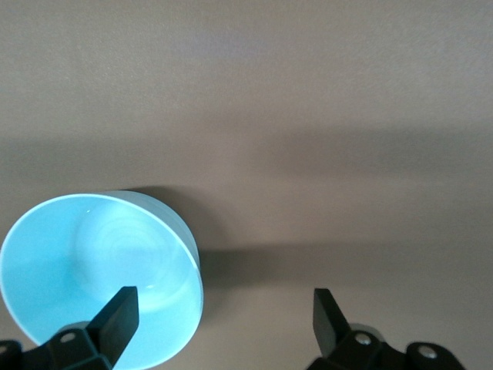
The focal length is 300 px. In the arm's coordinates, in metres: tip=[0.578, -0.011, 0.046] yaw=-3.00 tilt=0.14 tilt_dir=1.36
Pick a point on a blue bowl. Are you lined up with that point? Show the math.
Blue bowl: at (92, 262)
Where the gripper would land: (235, 253)
Error right in the picture ≈ -0.104 m
Error up in the picture ≈ -0.007 m
Picture right, in the arm's axes = (cos(yaw), sin(yaw)) = (cos(-3.00), sin(-3.00)) = (-0.990, -0.141)
Picture up, in the arm's axes = (-sin(yaw), cos(yaw)) = (0.141, -0.990)
Move = error right × picture right + error up × picture up = -0.104 × (-0.990, -0.141) + (-0.007) × (0.141, -0.990) = (0.102, 0.022) m
Target = tip + move = (0.578, -0.011) + (0.102, 0.022) = (0.680, 0.011) m
Distance to move = √(0.102² + 0.022²) = 0.104 m
Lined up (within 0.02 m)? 0.104 ≥ 0.02, so no
